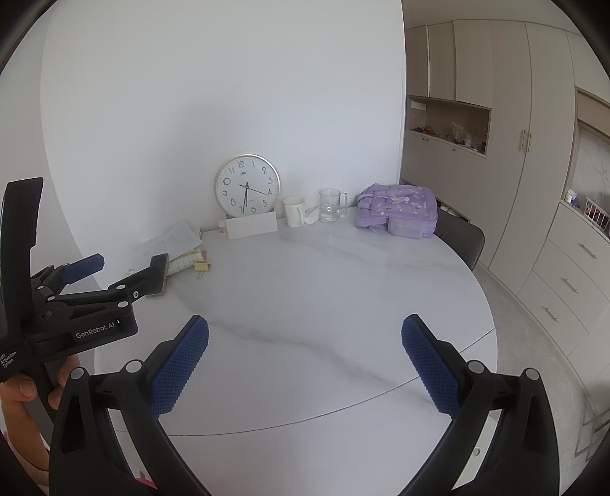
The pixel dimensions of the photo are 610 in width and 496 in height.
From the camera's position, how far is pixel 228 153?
0.79m

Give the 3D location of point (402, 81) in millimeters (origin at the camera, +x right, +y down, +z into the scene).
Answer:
(446, -767, 788)

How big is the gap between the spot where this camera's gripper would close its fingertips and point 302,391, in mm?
368

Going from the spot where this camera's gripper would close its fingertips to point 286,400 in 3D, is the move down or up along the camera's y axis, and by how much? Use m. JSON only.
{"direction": "down", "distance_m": 0.254}

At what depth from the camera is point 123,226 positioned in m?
0.78

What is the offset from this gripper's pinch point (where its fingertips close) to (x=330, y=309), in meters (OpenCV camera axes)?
(0.065, 0.109, 0.454)

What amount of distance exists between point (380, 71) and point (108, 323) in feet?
3.67

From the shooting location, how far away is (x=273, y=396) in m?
0.40

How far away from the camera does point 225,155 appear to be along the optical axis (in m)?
0.79

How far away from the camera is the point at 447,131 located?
1.93 m

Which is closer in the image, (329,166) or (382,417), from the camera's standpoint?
(382,417)

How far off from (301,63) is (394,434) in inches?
43.18

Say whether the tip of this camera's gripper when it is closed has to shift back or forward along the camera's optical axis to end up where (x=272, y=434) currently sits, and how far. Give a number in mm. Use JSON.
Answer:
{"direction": "forward", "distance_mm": 204}

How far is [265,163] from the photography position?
2.702 feet

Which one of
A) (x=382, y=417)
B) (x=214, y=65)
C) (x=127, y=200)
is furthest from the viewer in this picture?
(x=127, y=200)

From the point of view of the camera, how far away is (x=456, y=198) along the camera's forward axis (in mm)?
1903

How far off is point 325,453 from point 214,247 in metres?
0.74

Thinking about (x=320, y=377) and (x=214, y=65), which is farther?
(x=214, y=65)

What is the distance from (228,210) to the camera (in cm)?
87.5

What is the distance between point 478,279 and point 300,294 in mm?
1831

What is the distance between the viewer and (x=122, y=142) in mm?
602

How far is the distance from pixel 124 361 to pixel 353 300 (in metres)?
0.64

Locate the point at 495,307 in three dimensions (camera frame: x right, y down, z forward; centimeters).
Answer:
(151.5, 44.0, 136.6)

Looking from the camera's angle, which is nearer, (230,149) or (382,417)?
(382,417)

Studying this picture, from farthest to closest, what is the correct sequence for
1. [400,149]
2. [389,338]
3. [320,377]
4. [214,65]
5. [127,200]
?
[400,149] → [127,200] → [214,65] → [389,338] → [320,377]

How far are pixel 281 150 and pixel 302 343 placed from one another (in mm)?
692

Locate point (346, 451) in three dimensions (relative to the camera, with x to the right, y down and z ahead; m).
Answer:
(0.075, 0.354, 0.298)
